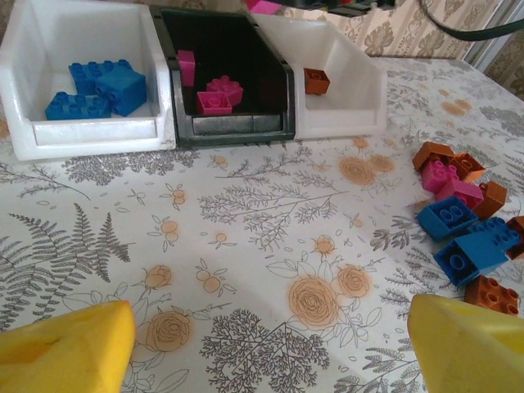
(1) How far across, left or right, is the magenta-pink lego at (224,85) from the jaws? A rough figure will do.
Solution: left: 50 mm
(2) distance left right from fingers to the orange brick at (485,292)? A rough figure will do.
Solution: right: 176 mm
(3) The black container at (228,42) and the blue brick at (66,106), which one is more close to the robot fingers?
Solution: the blue brick
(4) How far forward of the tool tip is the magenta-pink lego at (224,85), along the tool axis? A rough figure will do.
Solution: 323 mm
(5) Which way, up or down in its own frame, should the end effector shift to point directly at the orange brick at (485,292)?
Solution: down
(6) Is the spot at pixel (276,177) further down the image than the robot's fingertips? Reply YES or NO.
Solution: NO
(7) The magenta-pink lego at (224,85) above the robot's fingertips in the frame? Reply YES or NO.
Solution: YES
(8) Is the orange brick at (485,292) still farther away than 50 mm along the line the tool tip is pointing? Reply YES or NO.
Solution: YES
